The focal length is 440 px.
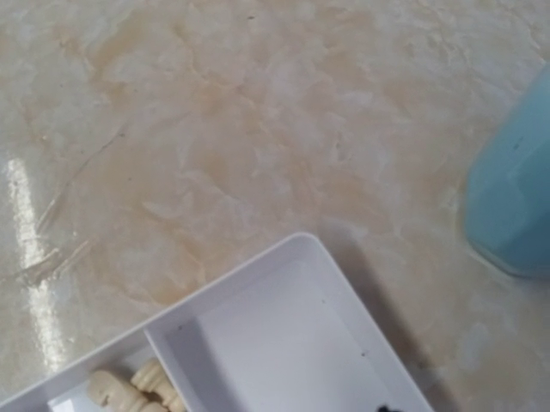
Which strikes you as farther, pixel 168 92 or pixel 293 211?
pixel 168 92

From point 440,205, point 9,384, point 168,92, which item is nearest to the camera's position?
point 9,384

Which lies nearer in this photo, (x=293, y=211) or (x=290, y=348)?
(x=290, y=348)

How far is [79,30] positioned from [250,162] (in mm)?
155

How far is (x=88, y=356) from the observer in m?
0.17

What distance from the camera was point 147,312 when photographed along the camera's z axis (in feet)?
0.67

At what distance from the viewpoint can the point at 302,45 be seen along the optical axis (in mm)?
267

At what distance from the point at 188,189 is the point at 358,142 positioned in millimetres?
98

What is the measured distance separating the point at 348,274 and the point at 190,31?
0.18 meters

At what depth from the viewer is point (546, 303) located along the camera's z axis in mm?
211

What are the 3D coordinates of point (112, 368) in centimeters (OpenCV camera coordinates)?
(-7.3, 7.4, 18.7)

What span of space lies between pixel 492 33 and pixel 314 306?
0.755 ft

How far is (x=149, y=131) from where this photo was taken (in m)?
0.24

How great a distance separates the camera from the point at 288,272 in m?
0.21

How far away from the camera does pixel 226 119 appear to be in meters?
0.24

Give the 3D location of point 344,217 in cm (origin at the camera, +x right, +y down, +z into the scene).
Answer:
(3.8, 0.6, 22.6)

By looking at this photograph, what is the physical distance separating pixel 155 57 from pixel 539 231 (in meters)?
0.23

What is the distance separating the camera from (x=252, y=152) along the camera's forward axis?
0.781 feet

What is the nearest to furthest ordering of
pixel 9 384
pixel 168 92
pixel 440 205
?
pixel 9 384 → pixel 440 205 → pixel 168 92

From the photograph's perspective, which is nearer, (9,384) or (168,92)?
(9,384)

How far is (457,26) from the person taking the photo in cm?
27.9

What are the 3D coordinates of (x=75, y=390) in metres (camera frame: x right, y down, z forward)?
(-0.092, 0.087, 0.187)

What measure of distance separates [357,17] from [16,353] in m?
0.28
